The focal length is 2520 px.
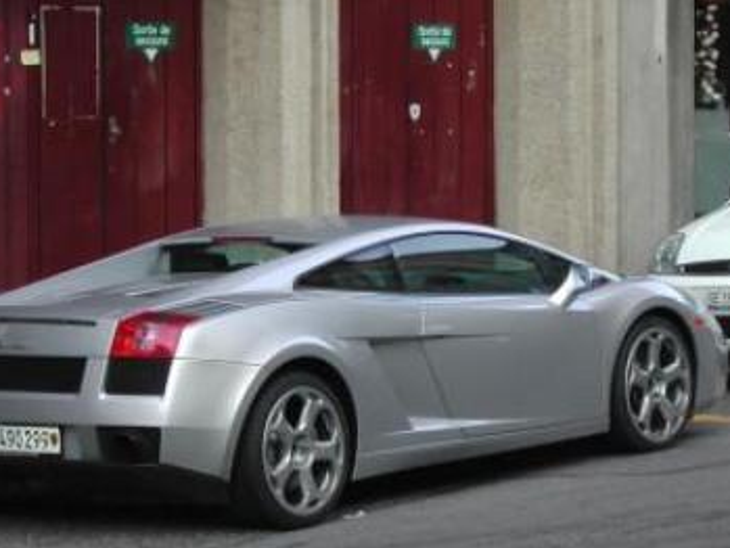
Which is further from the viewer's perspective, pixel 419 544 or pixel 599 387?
pixel 599 387

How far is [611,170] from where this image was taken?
20.2 m

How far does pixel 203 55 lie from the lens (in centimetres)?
1821

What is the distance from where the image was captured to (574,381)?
1197 centimetres

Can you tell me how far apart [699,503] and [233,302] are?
2196mm

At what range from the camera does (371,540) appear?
10.2 metres

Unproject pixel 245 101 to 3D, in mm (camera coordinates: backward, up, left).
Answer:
(-18132, 1242, 858)

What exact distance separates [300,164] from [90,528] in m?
7.62

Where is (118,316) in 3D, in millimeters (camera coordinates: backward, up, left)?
(-10223, -174, 1001)

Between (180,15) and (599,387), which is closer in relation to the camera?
(599,387)

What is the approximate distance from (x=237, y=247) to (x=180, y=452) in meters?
1.44

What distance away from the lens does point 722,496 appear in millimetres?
10955

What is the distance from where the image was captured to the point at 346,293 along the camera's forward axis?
10986 millimetres

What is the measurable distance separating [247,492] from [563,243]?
10.2m

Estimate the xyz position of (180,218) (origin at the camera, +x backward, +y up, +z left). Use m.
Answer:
(-18.17, 0.40, 1.33)

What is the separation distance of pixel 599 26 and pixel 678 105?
1003mm

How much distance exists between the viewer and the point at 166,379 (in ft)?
32.9

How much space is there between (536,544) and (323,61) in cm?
879

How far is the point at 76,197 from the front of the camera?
17444mm

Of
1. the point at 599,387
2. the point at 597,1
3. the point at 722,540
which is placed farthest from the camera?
the point at 597,1

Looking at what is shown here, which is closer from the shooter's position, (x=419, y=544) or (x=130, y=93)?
(x=419, y=544)

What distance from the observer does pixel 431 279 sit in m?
11.5

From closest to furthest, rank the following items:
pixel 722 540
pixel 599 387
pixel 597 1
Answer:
pixel 722 540, pixel 599 387, pixel 597 1
